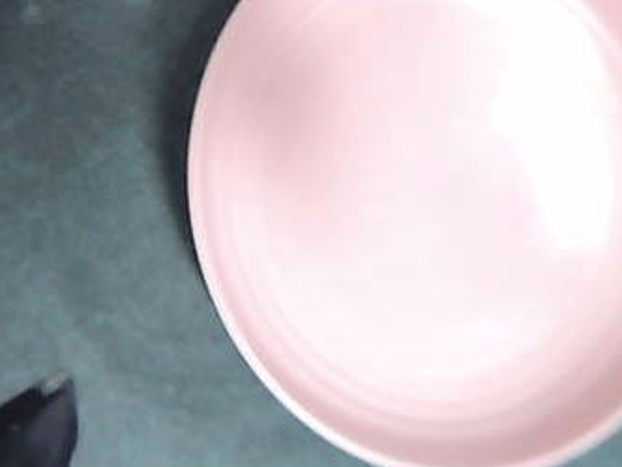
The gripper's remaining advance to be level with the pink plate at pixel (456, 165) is 0.20 m.
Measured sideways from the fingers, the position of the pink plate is 0.03 m right.
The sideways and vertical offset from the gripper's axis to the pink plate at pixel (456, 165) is 0.03 m right and 0.03 m down.
